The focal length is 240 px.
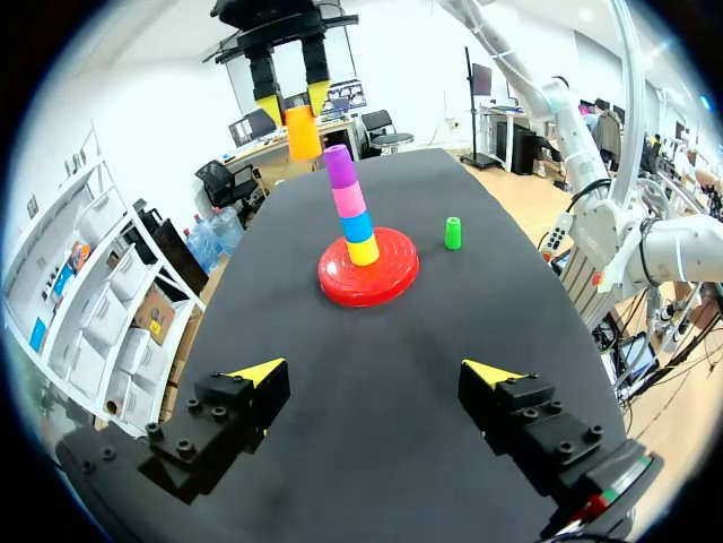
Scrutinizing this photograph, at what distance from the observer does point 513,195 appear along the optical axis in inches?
81.71

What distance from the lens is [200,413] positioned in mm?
50

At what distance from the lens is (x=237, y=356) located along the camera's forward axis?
0.324 metres

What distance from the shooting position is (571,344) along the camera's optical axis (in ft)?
0.755

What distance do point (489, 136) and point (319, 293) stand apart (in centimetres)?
361.4

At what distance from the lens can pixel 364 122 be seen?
6.392 ft

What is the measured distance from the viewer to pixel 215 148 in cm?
231.3

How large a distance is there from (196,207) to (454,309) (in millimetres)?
2836

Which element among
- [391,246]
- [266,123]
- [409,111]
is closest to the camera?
[391,246]

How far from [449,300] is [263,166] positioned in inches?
75.22

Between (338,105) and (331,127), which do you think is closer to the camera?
(331,127)

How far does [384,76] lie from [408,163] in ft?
10.176

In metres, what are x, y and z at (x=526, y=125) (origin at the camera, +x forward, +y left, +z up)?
(2.455, -2.297, 2.254)

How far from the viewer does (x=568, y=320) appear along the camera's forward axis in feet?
0.835

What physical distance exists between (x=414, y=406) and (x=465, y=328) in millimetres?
123

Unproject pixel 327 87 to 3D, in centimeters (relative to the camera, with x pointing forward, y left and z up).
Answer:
(16.2, 4.1, 17.0)

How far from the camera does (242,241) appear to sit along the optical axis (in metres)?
0.597

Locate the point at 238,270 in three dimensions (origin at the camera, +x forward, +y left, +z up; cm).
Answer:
(49.4, 31.2, 1.3)

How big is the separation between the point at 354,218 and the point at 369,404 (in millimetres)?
244

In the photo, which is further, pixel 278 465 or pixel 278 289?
pixel 278 289

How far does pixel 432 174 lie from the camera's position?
2.135 ft

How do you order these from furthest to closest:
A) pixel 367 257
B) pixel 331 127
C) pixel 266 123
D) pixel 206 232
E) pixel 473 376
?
1. pixel 266 123
2. pixel 331 127
3. pixel 206 232
4. pixel 367 257
5. pixel 473 376

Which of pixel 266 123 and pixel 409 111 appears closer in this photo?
pixel 266 123
